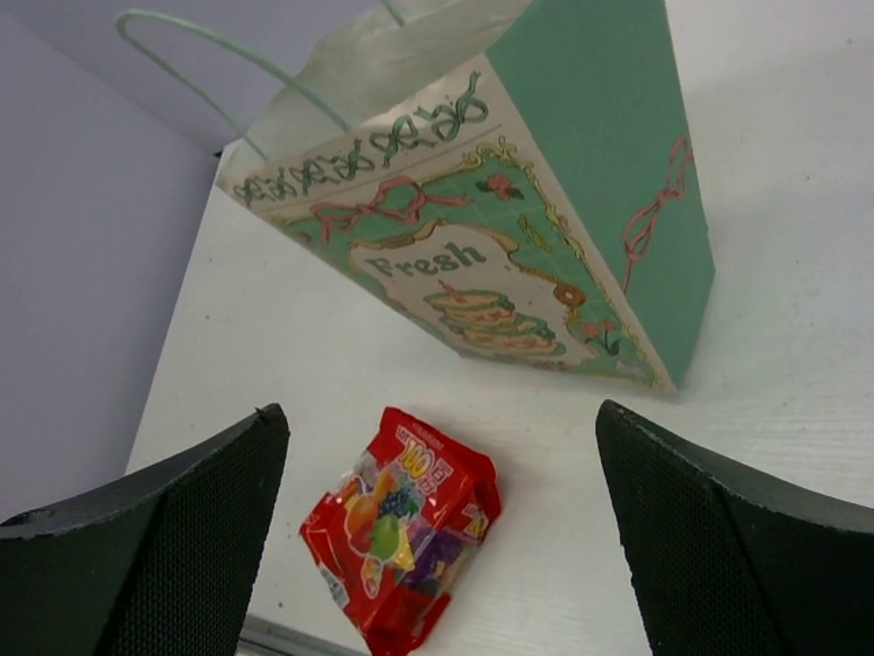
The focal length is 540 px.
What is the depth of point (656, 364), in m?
0.348
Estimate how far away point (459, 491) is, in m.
0.394
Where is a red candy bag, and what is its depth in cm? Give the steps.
Pixel: (389, 539)
Endpoints: (344, 611), (454, 440)
Size in the image = √((454 - 344)² + (611 - 440)²) = 203 px
Physical size ≈ 16.0 cm
Depth = focal length · physical size / size in the image = 540 · 16.0 / 203 = 42.6 cm
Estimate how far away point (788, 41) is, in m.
0.438
